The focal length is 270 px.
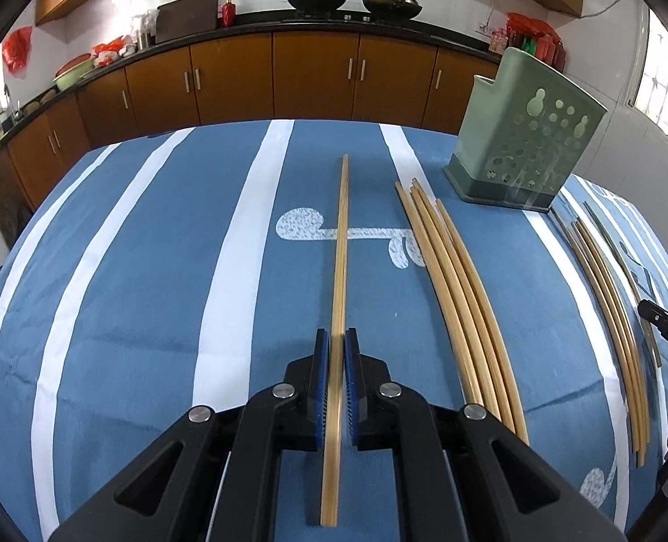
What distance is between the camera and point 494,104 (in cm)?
15.1

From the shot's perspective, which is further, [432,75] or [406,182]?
[432,75]

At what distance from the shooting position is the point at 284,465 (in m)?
0.09

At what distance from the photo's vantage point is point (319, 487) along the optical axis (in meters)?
0.09

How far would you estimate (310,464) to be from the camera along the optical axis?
9.4 cm

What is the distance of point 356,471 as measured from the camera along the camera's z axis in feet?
0.31

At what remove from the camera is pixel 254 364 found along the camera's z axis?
0.12 meters

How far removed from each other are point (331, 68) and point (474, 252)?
1.21 metres

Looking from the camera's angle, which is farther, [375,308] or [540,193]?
[540,193]

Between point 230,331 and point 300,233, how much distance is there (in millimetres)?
79

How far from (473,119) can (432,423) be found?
0.751 ft

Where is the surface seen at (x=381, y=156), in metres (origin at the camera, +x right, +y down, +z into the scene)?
(0.047, -0.113, 0.250)

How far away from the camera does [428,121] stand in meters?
1.23

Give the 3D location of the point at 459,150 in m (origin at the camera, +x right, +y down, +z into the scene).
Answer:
(0.116, -0.111, 0.215)

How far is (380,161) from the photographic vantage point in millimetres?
244

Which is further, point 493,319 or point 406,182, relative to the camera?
point 406,182

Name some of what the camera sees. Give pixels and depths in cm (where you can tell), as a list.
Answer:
- window (666,76)
- straight chopsticks (461,300): 14.8 cm
